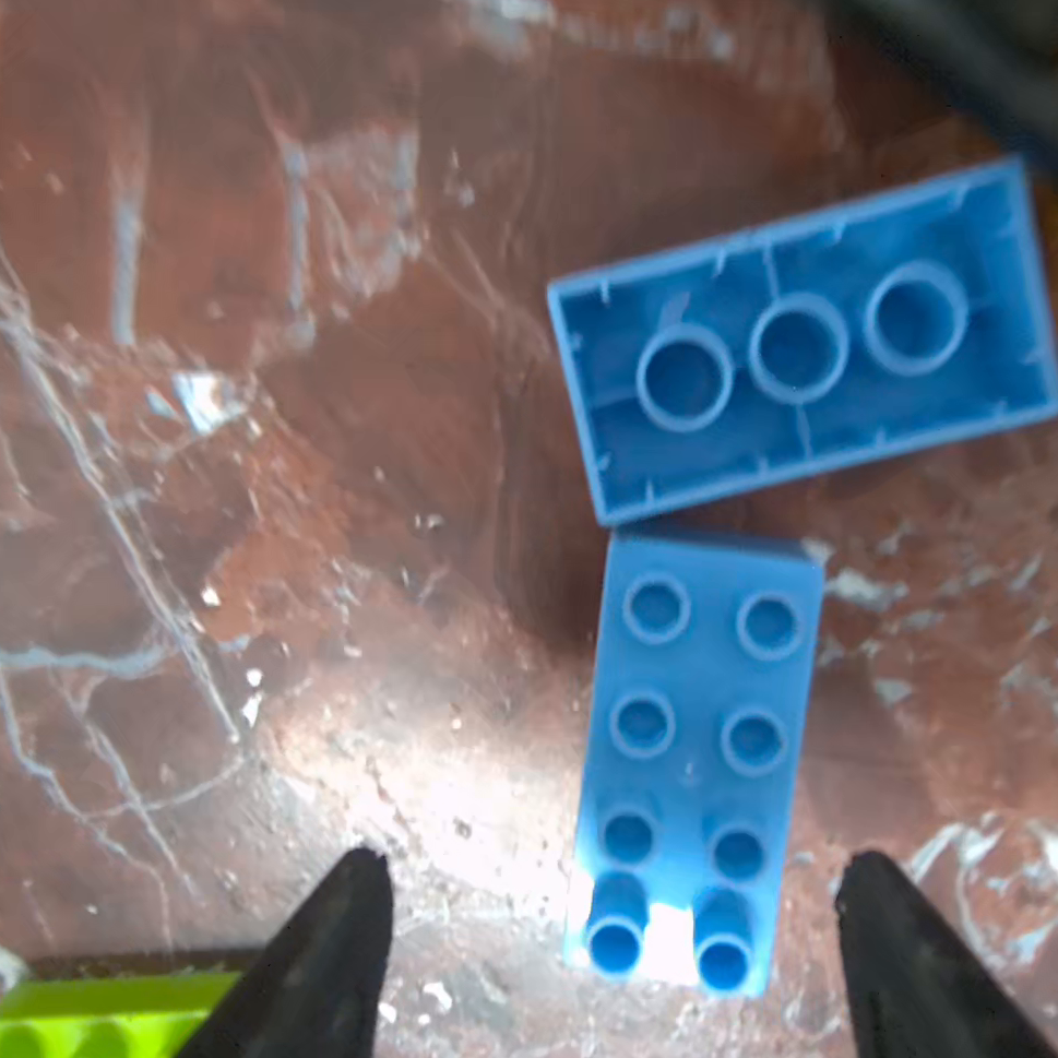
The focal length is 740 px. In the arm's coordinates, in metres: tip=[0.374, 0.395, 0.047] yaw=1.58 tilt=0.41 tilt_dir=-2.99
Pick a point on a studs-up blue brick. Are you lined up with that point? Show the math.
Studs-up blue brick: pixel (700, 756)
Where the gripper would land: (617, 822)
Gap right in the picture ≈ 0.012 m
Gap up in the picture ≈ 0.009 m
Picture right, in the arm's axes = (cos(yaw), sin(yaw)) = (cos(1.58), sin(1.58)) = (-0.009, 1.000)
Picture up, in the arm's axes = (-sin(yaw), cos(yaw)) = (-1.000, -0.009)
Move = gap right × picture right + gap up × picture up = 0.012 × (-0.009, 1.000) + 0.009 × (-1.000, -0.009) = (-0.009, 0.012) m
Goal = tip + move = (0.374, 0.395) + (-0.009, 0.012) = (0.365, 0.407) m
Distance to move = √((-0.009)² + 0.012²) = 0.015 m
Lined up (within 0.02 m)? 0.015 < 0.02, so yes
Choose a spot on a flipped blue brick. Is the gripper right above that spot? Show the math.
Flipped blue brick: pixel (805, 335)
Where the gripper would land: (617, 822)
Gap right in the picture ≈ 0.026 m
Gap up in the picture ≈ 0.067 m
Picture right, in the arm's axes = (cos(yaw), sin(yaw)) = (cos(1.58), sin(1.58)) = (-0.009, 1.000)
Picture up, in the arm's axes = (-sin(yaw), cos(yaw)) = (-1.000, -0.009)
Move = gap right × picture right + gap up × picture up = 0.026 × (-0.009, 1.000) + 0.067 × (-1.000, -0.009) = (-0.067, 0.025) m
Goal = tip + move = (0.374, 0.395) + (-0.067, 0.025) = (0.307, 0.420) m
Distance to move = √((-0.067)² + 0.025²) = 0.072 m
Lined up (within 0.02 m)? 0.072 ≥ 0.02, so no
